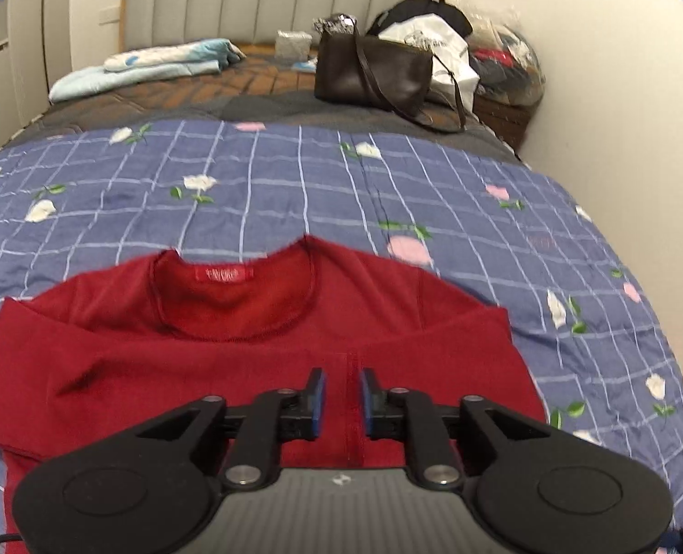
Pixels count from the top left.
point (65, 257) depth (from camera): 28.8 cm
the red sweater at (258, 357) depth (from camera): 25.0 cm
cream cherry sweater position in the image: Not found
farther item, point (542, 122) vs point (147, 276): Point (542, 122)
